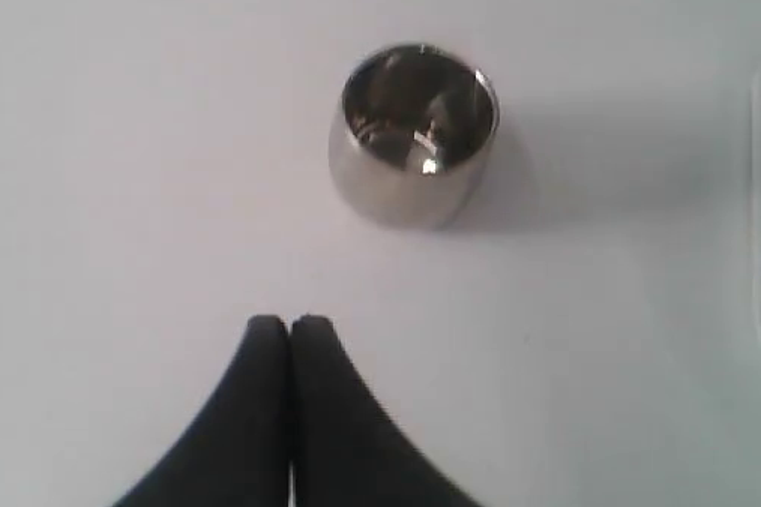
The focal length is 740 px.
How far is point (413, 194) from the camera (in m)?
0.323
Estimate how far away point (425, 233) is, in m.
0.378
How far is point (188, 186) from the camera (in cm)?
39.7
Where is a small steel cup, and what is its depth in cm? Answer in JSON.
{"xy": [419, 113], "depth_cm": 37.2}
